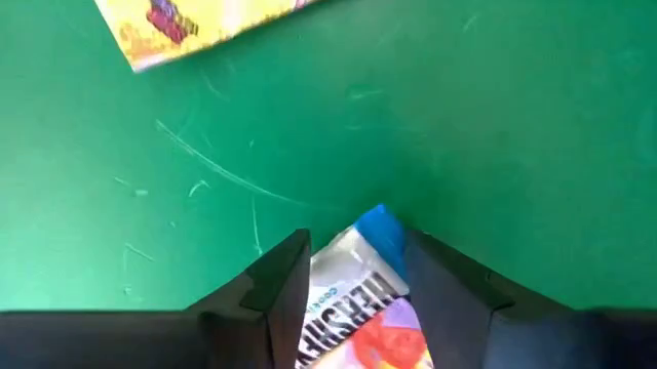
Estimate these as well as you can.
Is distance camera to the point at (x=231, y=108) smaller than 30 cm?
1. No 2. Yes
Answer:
2.
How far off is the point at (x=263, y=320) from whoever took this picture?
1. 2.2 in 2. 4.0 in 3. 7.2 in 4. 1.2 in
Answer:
1.
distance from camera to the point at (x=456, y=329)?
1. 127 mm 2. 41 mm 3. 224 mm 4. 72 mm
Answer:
4.
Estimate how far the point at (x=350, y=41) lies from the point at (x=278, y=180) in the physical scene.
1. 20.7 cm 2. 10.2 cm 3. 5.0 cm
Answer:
3.
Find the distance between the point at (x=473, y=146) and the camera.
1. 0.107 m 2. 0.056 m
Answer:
1.
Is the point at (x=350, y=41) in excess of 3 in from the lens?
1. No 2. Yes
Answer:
2.
